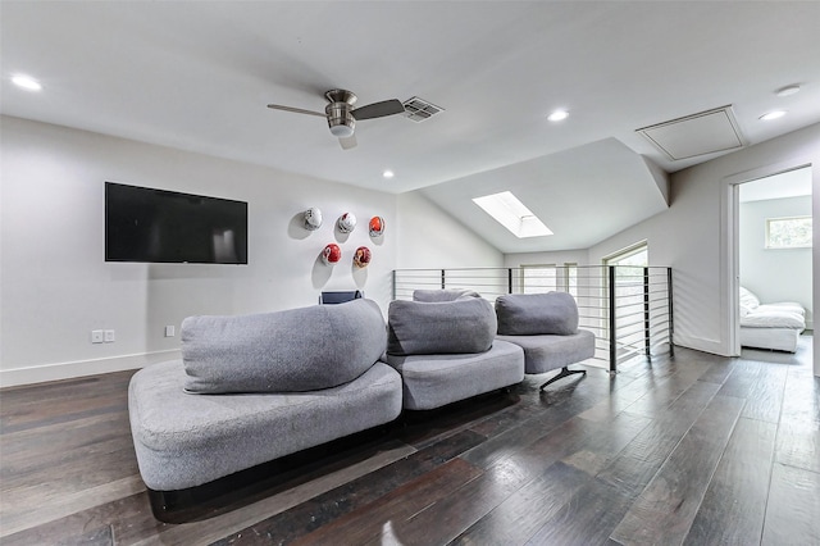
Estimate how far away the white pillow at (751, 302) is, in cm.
502.5
